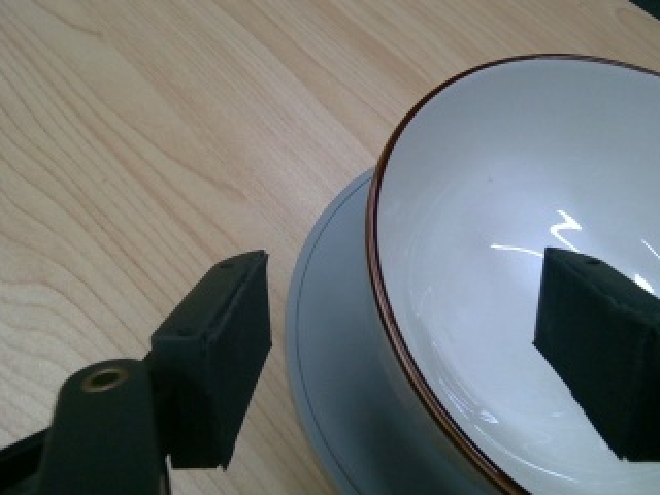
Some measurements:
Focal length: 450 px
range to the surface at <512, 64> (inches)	5
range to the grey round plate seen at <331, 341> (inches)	6
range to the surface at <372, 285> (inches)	3
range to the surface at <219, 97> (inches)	8
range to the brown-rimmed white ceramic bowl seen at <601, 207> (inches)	5
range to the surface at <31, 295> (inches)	6
